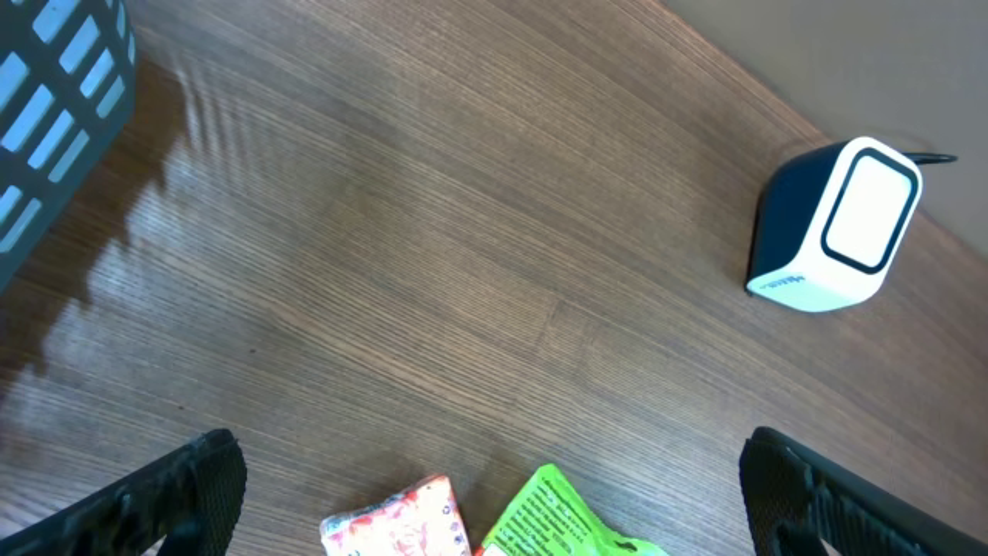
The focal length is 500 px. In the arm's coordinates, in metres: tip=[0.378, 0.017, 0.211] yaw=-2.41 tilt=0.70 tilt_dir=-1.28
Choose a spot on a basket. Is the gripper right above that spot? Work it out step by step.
Basket: pixel (56, 107)
Spot straight below the gripper: (366, 391)
Offset right in the image ≈ -0.148 m
Offset up in the image ≈ 0.127 m
Image right, in the arm's axes = (cos(yaw), sin(yaw)) = (cos(-2.41), sin(-2.41)) = (-0.744, -0.668)
Image up, in the arm's axes = (-sin(yaw), cos(yaw)) = (0.668, -0.744)
Move = offset right * image right + offset up * image up = -0.148 * (-0.744, -0.668) + 0.127 * (0.668, -0.744) = (0.195, 0.004) m
New position = tip + move = (0.378, 0.017) + (0.195, 0.004) = (0.573, 0.021) m
Distance to move = sqrt(0.195^2 + 0.004^2) = 0.195 m
Lined up (within 0.02 m)? 0.195 >= 0.02, so no
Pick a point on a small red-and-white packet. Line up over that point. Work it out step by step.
Small red-and-white packet: pixel (399, 524)
Spot straight below the gripper: (366, 391)
Offset right in the image ≈ 0.016 m
Offset up in the image ≈ -0.069 m
Image right, in the arm's axes = (cos(yaw), sin(yaw)) = (cos(-2.41), sin(-2.41)) = (-0.744, -0.668)
Image up, in the arm's axes = (-sin(yaw), cos(yaw)) = (0.668, -0.744)
Move = offset right * image right + offset up * image up = 0.016 * (-0.744, -0.668) + (-0.069) * (0.668, -0.744) = (-0.058, 0.041) m
New position = tip + move = (0.378, 0.017) + (-0.058, 0.041) = (0.320, 0.058) m
Distance to move = sqrt((-0.058)^2 + 0.041^2) = 0.071 m
Lined up already (within 0.02 m)? 0.071 >= 0.02, so no
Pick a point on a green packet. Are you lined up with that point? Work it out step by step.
Green packet: pixel (558, 518)
Spot straight below the gripper: (366, 391)
Offset right in the image ≈ 0.118 m
Offset up in the image ≈ -0.078 m
Image right, in the arm's axes = (cos(yaw), sin(yaw)) = (cos(-2.41), sin(-2.41)) = (-0.744, -0.668)
Image up, in the arm's axes = (-sin(yaw), cos(yaw)) = (0.668, -0.744)
Move = offset right * image right + offset up * image up = 0.118 * (-0.744, -0.668) + (-0.078) * (0.668, -0.744) = (-0.140, -0.021) m
New position = tip + move = (0.378, 0.017) + (-0.140, -0.021) = (0.238, -0.004) m
Distance to move = sqrt((-0.140)^2 + (-0.021)^2) = 0.142 m
Lined up (within 0.02 m)? 0.142 >= 0.02, so no
